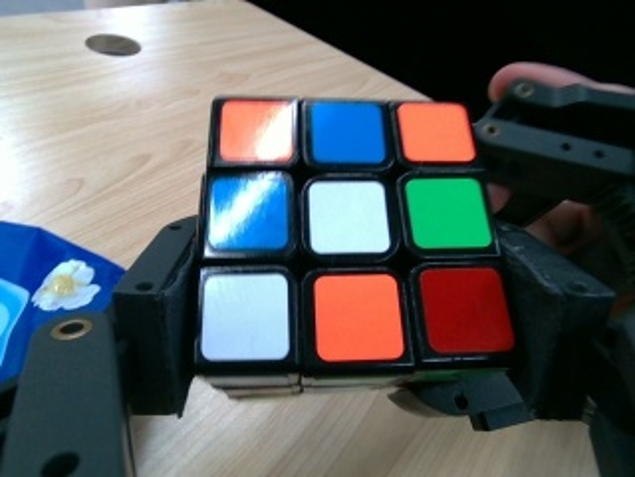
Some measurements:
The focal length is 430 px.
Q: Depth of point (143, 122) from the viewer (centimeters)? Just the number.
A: 31.8
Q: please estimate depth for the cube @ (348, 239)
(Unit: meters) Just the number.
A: 0.083
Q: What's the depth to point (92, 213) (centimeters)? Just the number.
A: 23.9
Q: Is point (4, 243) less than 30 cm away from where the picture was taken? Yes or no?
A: yes
